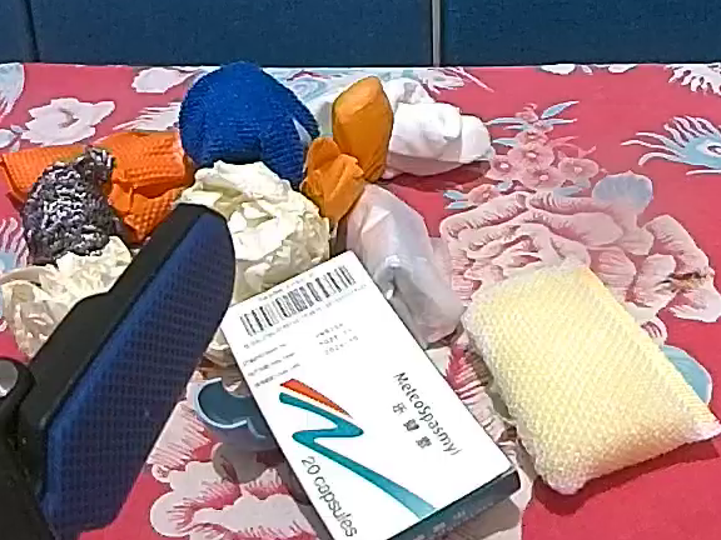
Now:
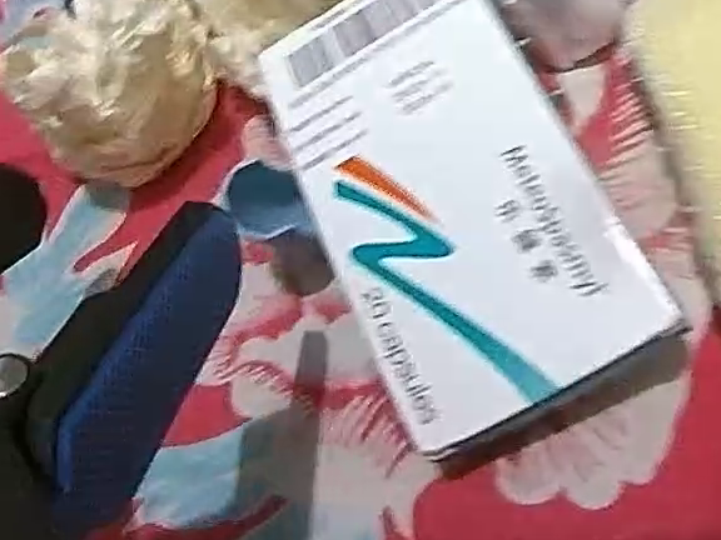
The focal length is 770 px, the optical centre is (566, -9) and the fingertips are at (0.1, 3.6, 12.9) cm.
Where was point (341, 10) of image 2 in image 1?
[279, 289]
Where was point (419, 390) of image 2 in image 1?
[344, 516]
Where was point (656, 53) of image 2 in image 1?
[487, 332]
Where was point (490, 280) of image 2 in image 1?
[389, 448]
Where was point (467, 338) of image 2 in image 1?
[375, 483]
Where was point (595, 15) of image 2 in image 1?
[444, 312]
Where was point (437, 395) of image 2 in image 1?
[356, 519]
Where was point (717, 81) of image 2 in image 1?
[531, 347]
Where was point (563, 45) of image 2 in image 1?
[423, 331]
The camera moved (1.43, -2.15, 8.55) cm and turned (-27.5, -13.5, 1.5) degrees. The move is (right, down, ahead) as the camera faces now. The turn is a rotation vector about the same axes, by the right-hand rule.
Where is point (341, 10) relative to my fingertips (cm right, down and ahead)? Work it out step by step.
In image 1: (279, 289)
Lens distortion: too large to triangulate
Depth by eye ≈ 15.0 cm
Right of the camera = (x − centre x) × depth ÷ focal length = (341 − 566) × 15.0 ÷ 770 = -4.4 cm
Down from the camera = (y − centre y) × depth ÷ focal length = (10 − (-9)) × 15.0 ÷ 770 = 0.4 cm
From the fingertips = (right, down, depth) − fingertips = (-4.4, 0.4, 15.0) − (0.1, 3.6, 12.9) = (-4.5, -3.2, 2.1) cm
Between the fingers? no
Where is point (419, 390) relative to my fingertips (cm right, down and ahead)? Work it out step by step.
In image 1: (344, 516)
Lens distortion: too large to triangulate
Depth by eye ≈ 11.0 cm
Right of the camera ≈ -2.3 cm
Down from the camera ≈ 6.4 cm
From the fingertips = (right, down, depth) − fingertips = (-2.3, 6.4, 11.0) − (0.1, 3.6, 12.9) = (-2.4, 2.8, -1.9) cm
Between the fingers? no
